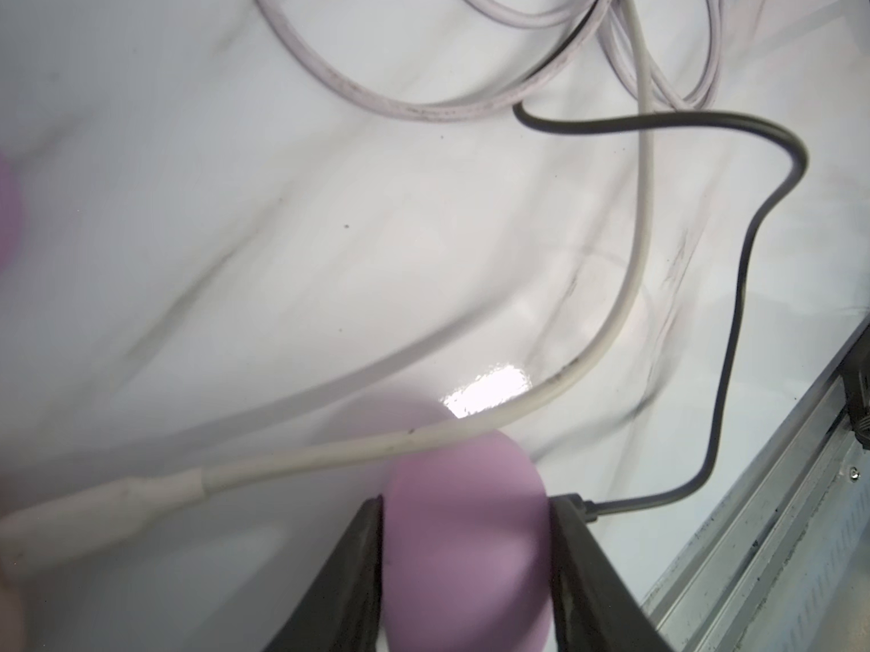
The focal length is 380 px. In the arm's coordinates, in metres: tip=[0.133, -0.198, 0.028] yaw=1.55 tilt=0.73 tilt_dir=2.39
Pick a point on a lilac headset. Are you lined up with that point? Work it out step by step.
Lilac headset: at (461, 570)
Spot straight below the gripper: (470, 523)
Error right in the image ~ -0.011 m
Error up in the image ~ 0.000 m
Image right, in the arm's axes = (cos(yaw), sin(yaw)) = (cos(1.55), sin(1.55)) = (0.021, 1.000)
Image up, in the arm's axes = (-sin(yaw), cos(yaw)) = (-1.000, 0.021)
Move = error right * image right + error up * image up = -0.011 * (0.021, 1.000) + 0.000 * (-1.000, 0.021) = (0.000, -0.011) m
New position = tip + move = (0.133, -0.198) + (0.000, -0.011) = (0.133, -0.209) m
Distance to move = sqrt(0.000**2 + (-0.011)**2) = 0.011 m
Lined up (within 0.02 m)? 0.011 < 0.02, so yes
